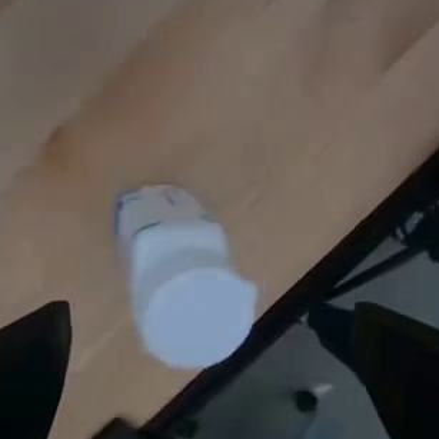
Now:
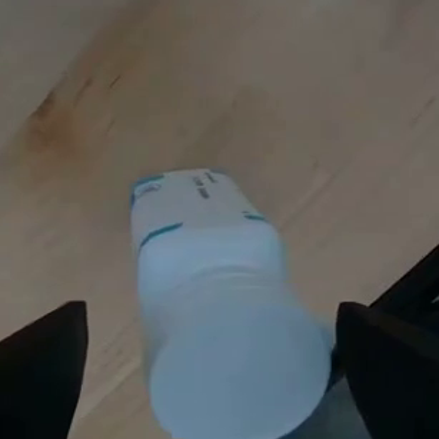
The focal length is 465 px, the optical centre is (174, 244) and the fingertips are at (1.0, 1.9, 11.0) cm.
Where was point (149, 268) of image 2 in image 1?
[140, 251]
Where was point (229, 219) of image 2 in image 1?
[190, 219]
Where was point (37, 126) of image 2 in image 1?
[50, 147]
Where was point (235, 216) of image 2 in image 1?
[194, 218]
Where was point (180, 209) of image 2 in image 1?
[157, 212]
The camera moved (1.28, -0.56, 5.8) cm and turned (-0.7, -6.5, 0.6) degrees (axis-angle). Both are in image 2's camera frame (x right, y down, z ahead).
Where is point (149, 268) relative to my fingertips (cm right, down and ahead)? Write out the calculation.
In image 1: (140, 251)
Lens distortion: small
Without the rotation = (140, 251) rotated by (0.7, 6.5, -0.6) degrees = (193, 245)
Disparity in x = 193 - 149 = 44 px
Pixels from centre = 193 - 174 = 19 px
Depth = (focal length * move right - pixels from centre * move ahead) / disparity = (465 * 1.28 - 19 * 5.8) / 44 = (595.2 - 110.2) / 44 = 485 / 44 = 11.0 cm
Right of the camera = (x - centre x) * depth / focal length = (149 - 174) * 11.0 / 465 = -0.6 cm
Down from the camera = (y - centre y) * depth / focal length = (268 - 244) * 11.0 / 465 = 0.6 cm
Offset = (right, down, depth) - fingertips = (-0.6, 0.6, 11.0) - (1.0, 1.9, 11.0) = (-1.6, -1.3, 0.0) cm
Would the fingertips close on that exact spot? maybe
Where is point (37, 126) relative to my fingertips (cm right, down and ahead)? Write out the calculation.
In image 1: (50, 147)
Lens distortion: small
Without the rotation = (50, 147) rotated by (0.7, 6.5, -0.6) degrees = (104, 144)
Disparity in x = 104 - 37 = 67 px
Pixels from centre = 104 - 174 = -70 px
Depth = (focal length * move right - pixels from centre * move ahead) / disparity = (465 * 1.28 - (-70) * 5.8) / 67 = (595.2 - (-406)) / 67 = 1001.2 / 67 = 14.9 cm
Right of the camera = (x - centre x) * depth / focal length = (37 - 174) * 14.9 / 465 = -4.4 cm
Down from the camera = (y - centre y) * depth / focal length = (126 - 244) * 14.9 / 465 = -3.8 cm
Offset = (right, down, depth) - fingertips = (-4.4, -3.8, 14.9) - (1.0, 1.9, 11.0) = (-5.4, -5.7, 3.9) cm
Would the fingertips close on that exact spot? no
